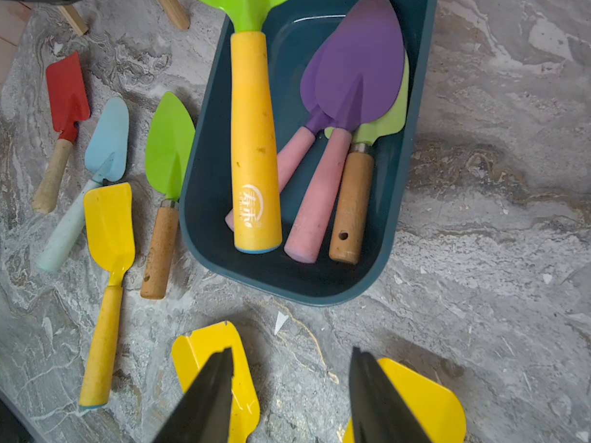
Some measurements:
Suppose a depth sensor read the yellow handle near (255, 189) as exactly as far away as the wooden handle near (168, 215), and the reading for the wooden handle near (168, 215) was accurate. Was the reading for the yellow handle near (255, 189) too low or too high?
too high
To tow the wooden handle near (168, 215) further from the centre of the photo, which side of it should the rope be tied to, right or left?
left
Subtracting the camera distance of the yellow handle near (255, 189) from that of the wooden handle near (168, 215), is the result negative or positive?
positive
